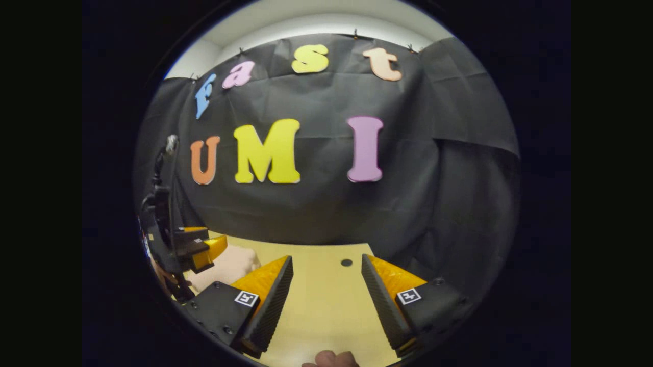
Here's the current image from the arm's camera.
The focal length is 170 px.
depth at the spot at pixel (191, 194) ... 34 in
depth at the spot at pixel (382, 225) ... 34 in
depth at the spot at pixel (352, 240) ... 35 in
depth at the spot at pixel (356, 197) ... 31 in
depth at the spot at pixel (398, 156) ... 30 in
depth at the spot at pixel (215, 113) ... 29 in
